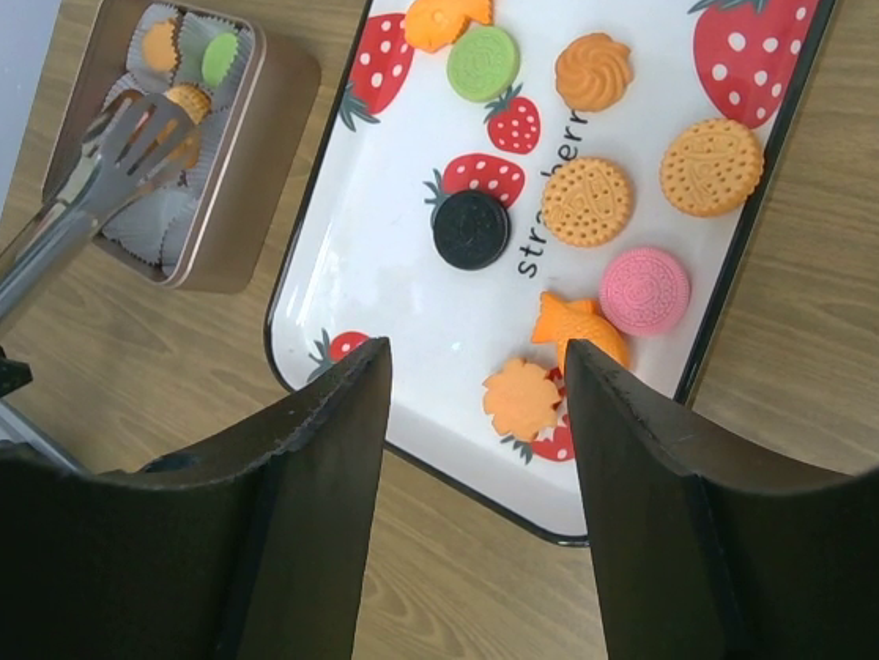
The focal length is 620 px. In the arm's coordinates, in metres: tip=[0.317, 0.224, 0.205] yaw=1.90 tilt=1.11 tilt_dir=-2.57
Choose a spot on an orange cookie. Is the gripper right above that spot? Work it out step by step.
Orange cookie: at (163, 46)
Where the gripper would land: (641, 370)
Gap right in the picture ≈ -0.339 m
Gap up in the picture ≈ 0.252 m
Picture right, in the arm's axes = (cos(yaw), sin(yaw)) = (cos(1.90), sin(1.90)) = (-0.323, 0.946)
Picture up, in the arm's axes = (-sin(yaw), cos(yaw)) = (-0.946, -0.323)
Move = gap right · picture right + gap up · picture up = -0.339 · (-0.323, 0.946) + 0.252 · (-0.946, -0.323) = (-0.129, -0.402) m
New position = tip + move = (0.317, 0.224) + (-0.129, -0.402) = (0.188, -0.178) m
Distance to move = √((-0.129)² + (-0.402)²) = 0.422 m
Lined up (within 0.02 m)? 0.422 ≥ 0.02, so no
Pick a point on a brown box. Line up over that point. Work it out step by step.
Brown box: at (273, 111)
Where the gripper would land: (641, 370)
Gap right in the picture ≈ -0.219 m
Gap up in the picture ≈ 0.172 m
Picture right, in the arm's axes = (cos(yaw), sin(yaw)) = (cos(1.90), sin(1.90)) = (-0.323, 0.946)
Picture up, in the arm's axes = (-sin(yaw), cos(yaw)) = (-0.946, -0.323)
Move = gap right · picture right + gap up · picture up = -0.219 · (-0.323, 0.946) + 0.172 · (-0.946, -0.323) = (-0.092, -0.263) m
New position = tip + move = (0.317, 0.224) + (-0.092, -0.263) = (0.225, -0.039) m
Distance to move = √((-0.092)² + (-0.263)²) = 0.279 m
Lined up to begin with (within 0.02 m)? 0.279 ≥ 0.02, so no
